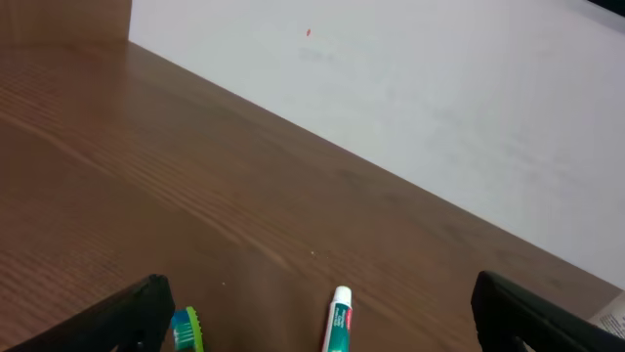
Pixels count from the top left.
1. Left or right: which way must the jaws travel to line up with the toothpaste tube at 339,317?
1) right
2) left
1
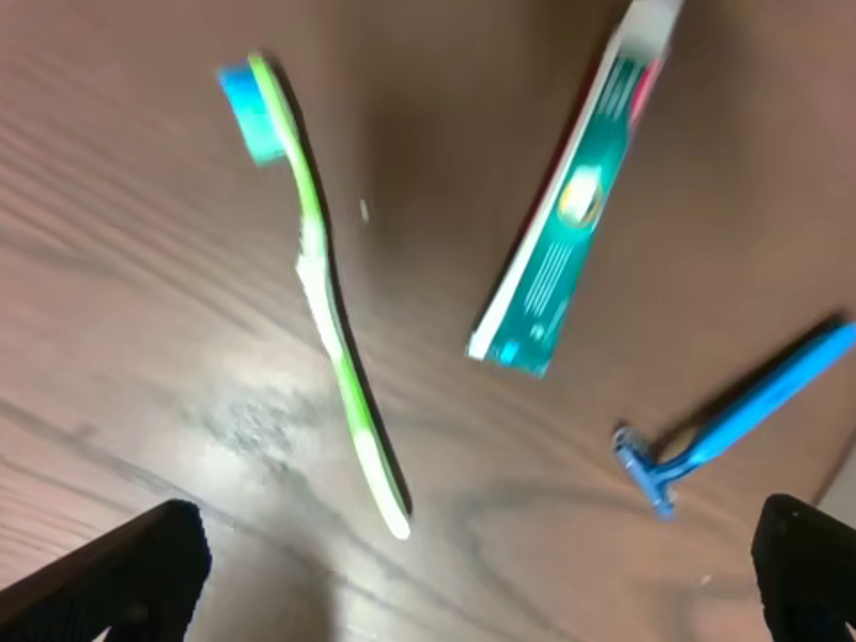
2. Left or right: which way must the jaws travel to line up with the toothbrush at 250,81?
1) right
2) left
2
